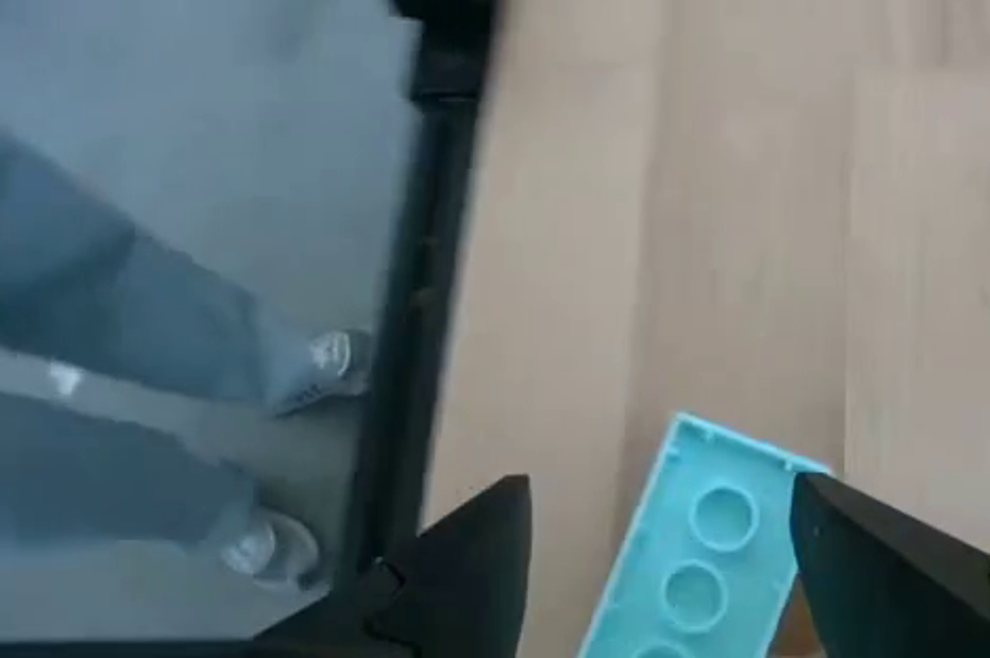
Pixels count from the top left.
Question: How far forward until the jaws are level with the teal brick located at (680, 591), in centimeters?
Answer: Around 1.1 cm forward.

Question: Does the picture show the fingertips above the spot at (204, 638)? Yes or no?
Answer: Yes.

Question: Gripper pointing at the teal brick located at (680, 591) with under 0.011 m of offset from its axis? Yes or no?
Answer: No.

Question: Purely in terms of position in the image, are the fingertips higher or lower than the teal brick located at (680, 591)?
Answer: The fingertips are higher in the image.

